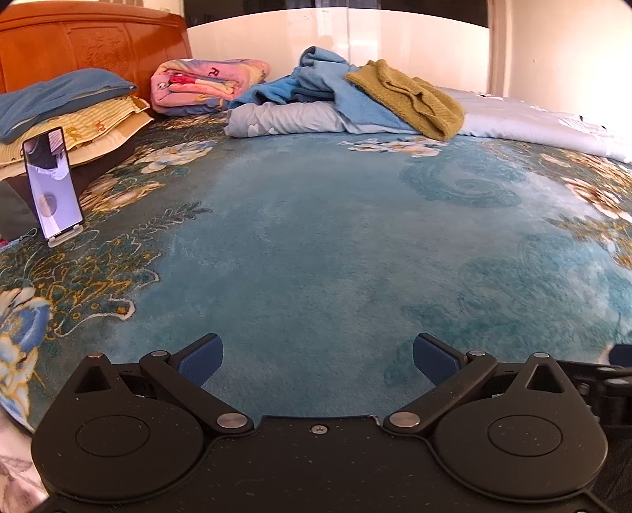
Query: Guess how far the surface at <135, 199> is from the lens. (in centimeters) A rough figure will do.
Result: 38 cm.
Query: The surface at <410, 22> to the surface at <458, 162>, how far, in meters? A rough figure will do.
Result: 1.76 m.
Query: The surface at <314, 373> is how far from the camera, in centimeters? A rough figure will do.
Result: 15 cm.
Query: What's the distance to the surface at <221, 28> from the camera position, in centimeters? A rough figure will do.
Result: 137 cm.
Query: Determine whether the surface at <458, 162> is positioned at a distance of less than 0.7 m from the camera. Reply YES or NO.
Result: YES.
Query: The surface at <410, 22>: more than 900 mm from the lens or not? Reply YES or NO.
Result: YES.
